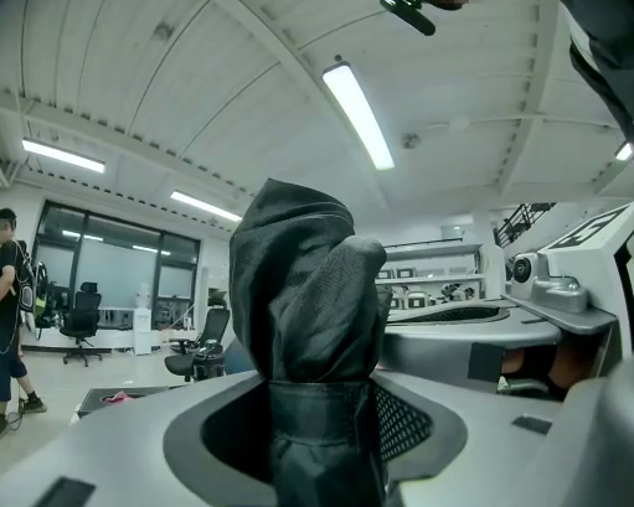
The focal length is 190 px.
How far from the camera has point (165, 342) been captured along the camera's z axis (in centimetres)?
287.5

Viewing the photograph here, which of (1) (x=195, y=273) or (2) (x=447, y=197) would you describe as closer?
(2) (x=447, y=197)

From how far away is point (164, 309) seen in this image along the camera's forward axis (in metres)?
3.357

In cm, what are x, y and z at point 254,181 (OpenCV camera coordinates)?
(-96.7, -114.7, 283.9)

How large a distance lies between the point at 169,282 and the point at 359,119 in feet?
15.054

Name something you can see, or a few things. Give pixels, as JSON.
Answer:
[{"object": "umbrella", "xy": [308, 353]}]

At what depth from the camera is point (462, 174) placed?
2.306 meters

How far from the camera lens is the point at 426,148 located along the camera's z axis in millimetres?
2001

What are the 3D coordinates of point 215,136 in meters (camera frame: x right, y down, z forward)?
(-1.188, -1.410, 1.930)

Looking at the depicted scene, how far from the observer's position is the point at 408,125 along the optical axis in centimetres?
174.0

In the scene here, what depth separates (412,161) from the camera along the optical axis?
89.40 inches

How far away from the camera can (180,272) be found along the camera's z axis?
3843mm

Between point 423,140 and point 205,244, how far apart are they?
4780 millimetres

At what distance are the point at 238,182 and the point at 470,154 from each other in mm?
3323

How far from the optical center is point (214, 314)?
1.998 meters

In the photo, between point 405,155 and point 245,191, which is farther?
point 245,191

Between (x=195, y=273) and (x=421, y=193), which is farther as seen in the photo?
(x=195, y=273)

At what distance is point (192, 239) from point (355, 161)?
4.089 meters
